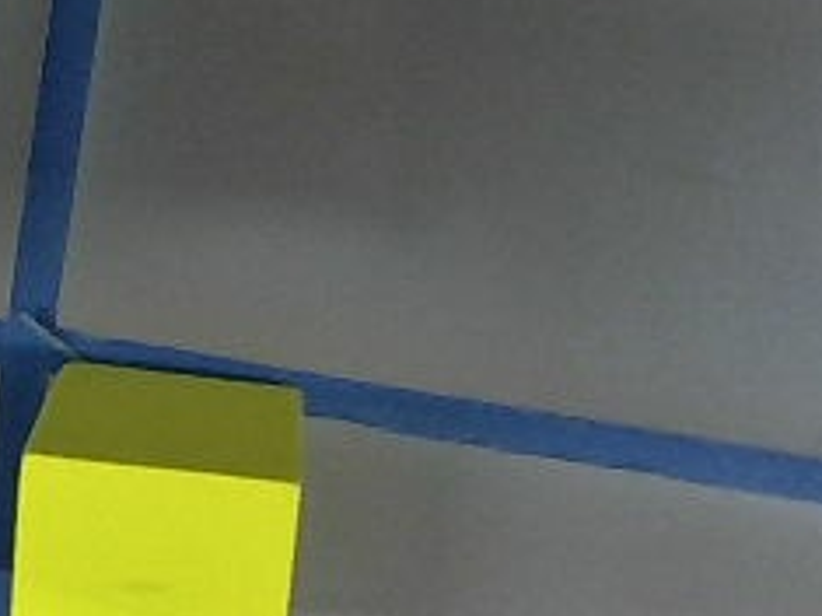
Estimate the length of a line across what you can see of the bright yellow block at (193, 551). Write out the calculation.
Actual size ≈ 5.1 cm
Edges: (16, 532), (295, 562)
Size in the image = √((295 - 16)² + (562 - 532)²) = 281 px
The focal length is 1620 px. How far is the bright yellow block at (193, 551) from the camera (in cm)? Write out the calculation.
Distance from the camera = focal length × actual size / size in the image = 1620 × 5.1 / 281 = 29.4 cm
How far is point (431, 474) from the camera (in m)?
0.33
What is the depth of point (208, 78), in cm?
30.6
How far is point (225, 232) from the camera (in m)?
0.31
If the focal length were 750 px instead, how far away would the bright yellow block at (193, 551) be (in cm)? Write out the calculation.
Distance from the camera = focal length × actual size / size in the image = 750 × 5.1 / 281 = 13.6 cm
